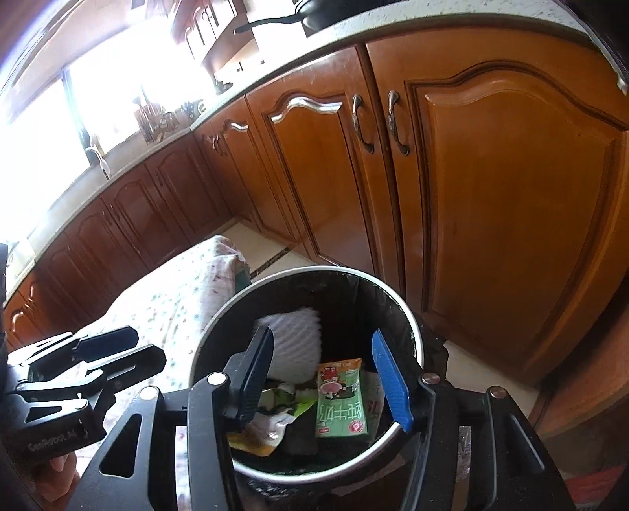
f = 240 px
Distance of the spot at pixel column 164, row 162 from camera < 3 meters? Yes.
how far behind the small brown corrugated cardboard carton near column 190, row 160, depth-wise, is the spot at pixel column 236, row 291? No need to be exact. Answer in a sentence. I can't answer that: there isn't a small brown corrugated cardboard carton in the photo.
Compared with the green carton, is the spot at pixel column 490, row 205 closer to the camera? No.
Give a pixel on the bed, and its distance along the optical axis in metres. This image doesn't seem to have a bed in it.
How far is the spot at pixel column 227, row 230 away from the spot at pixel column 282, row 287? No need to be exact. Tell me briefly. Roughly 1.47 meters.
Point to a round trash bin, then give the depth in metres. column 408, row 314, 0.18 meters
